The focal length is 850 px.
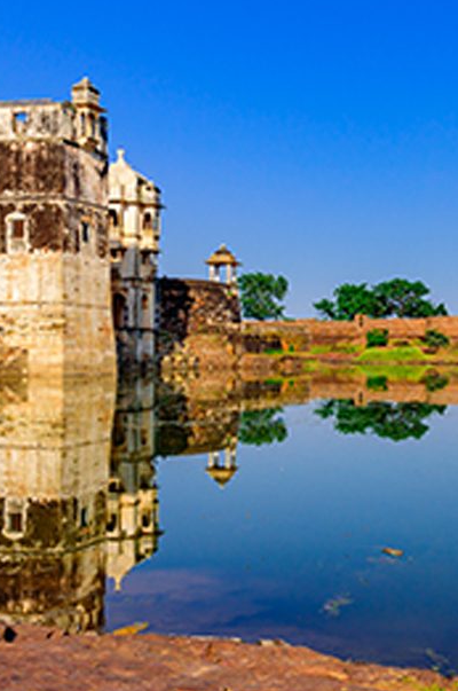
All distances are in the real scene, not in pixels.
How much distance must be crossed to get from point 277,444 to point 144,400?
9.45m

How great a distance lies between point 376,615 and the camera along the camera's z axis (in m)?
7.18

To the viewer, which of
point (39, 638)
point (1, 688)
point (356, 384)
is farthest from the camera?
point (356, 384)

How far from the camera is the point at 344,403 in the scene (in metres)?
28.5

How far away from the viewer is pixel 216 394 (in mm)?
30881

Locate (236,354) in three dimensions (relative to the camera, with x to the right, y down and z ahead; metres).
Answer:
(0.45, 0.54, 50.55)

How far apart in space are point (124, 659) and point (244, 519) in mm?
5709

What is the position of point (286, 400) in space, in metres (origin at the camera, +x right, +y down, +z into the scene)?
(2.03, 1.92, 29.68)

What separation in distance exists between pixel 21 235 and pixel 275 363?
25.1 meters

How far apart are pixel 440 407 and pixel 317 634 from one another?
2154cm

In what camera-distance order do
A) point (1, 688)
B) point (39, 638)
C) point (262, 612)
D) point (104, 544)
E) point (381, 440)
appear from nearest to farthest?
point (1, 688), point (39, 638), point (262, 612), point (104, 544), point (381, 440)

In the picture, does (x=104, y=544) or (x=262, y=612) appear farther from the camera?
(x=104, y=544)

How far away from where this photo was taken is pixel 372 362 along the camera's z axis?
56.3 metres

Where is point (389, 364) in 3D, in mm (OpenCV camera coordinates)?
(10468, 1266, 54871)

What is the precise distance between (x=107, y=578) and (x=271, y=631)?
7.47ft

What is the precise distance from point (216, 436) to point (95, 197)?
15.4 meters

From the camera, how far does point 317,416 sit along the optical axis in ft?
80.8

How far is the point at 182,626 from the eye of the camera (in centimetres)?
704

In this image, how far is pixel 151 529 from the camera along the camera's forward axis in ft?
34.3

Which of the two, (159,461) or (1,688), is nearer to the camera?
(1,688)

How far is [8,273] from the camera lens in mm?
29778

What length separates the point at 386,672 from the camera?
5347 millimetres

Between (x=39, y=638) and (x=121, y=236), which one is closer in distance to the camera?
(x=39, y=638)
